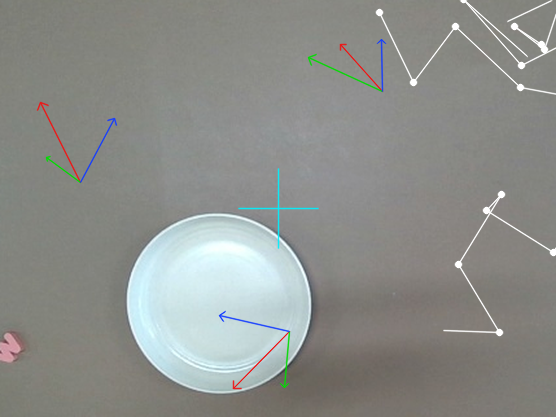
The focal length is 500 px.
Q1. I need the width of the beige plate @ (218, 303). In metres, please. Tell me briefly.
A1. 0.198 m or so.

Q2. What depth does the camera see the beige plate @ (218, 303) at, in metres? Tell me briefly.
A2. Roughly 0.561 m from the viewpoint.

